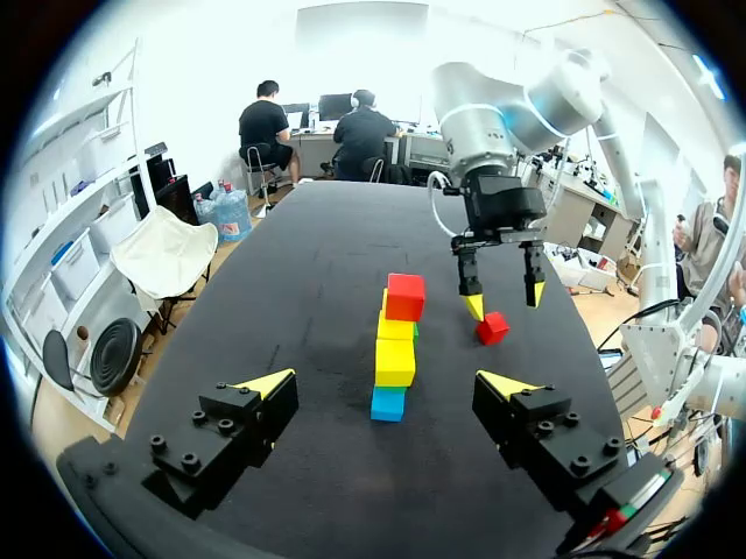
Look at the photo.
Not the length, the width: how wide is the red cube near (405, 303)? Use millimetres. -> Maybe 30mm.
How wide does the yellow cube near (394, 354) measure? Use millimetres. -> Best guess: 30mm.
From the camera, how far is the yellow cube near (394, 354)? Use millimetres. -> Somewhere near 190mm.
